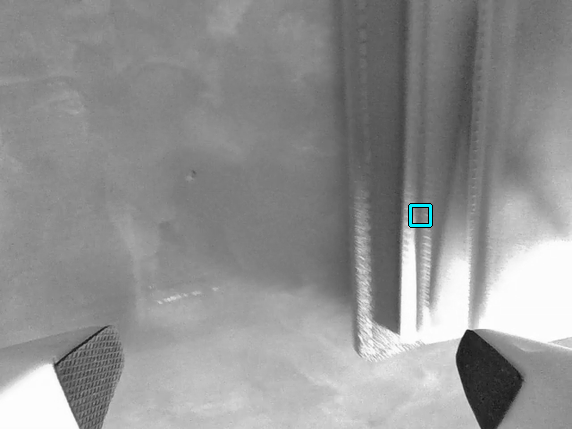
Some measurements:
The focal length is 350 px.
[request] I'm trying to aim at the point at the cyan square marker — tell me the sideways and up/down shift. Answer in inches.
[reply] right by 1.3; up by 1.1
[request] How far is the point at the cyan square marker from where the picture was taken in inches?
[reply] 3.5
